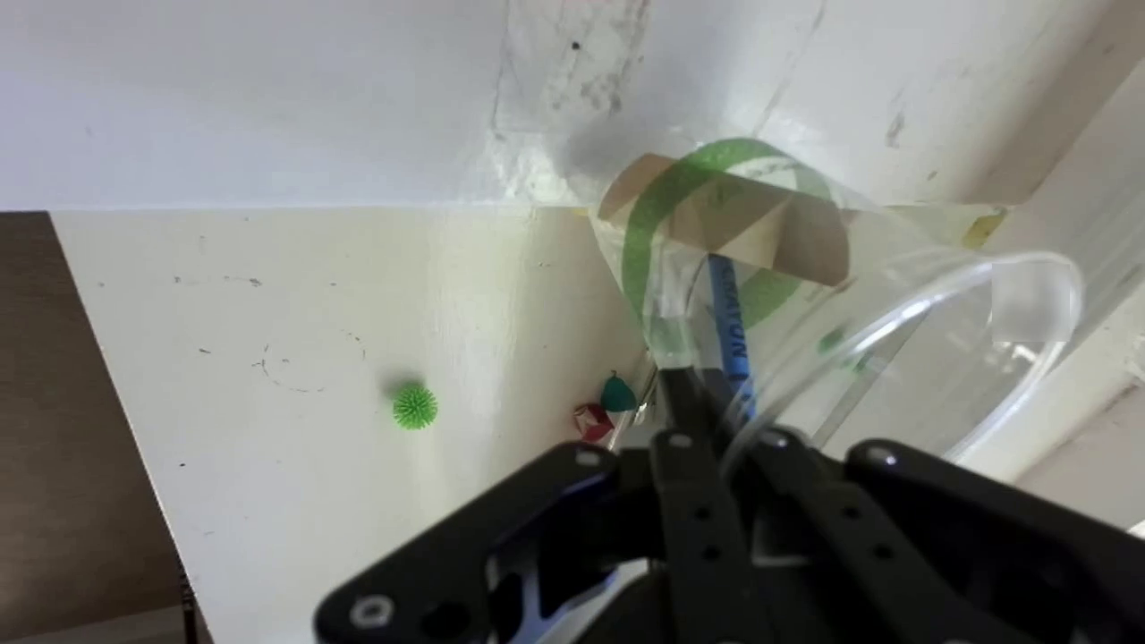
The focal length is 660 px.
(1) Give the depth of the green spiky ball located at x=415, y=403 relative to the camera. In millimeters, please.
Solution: The green spiky ball located at x=415, y=403 sits about 570 mm away.
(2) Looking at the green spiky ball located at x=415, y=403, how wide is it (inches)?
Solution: Something like 1.5 in.
